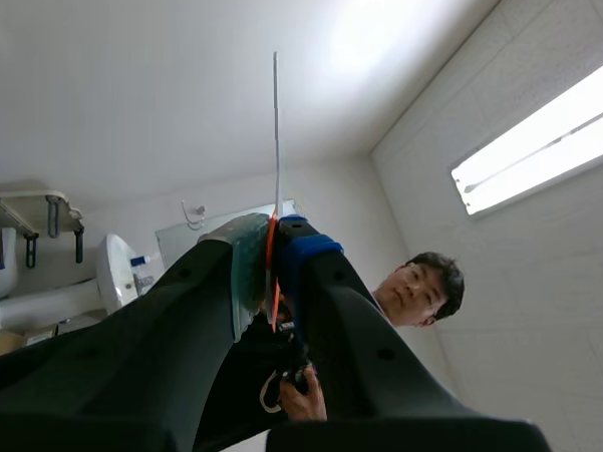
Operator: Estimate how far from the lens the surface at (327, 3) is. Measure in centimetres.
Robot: 130.5
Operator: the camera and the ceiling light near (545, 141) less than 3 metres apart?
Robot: Yes.
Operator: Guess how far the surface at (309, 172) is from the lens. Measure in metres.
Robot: 2.682
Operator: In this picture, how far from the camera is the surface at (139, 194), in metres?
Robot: 2.323
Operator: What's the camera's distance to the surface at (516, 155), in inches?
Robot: 64.6
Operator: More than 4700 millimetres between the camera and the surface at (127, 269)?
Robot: No.
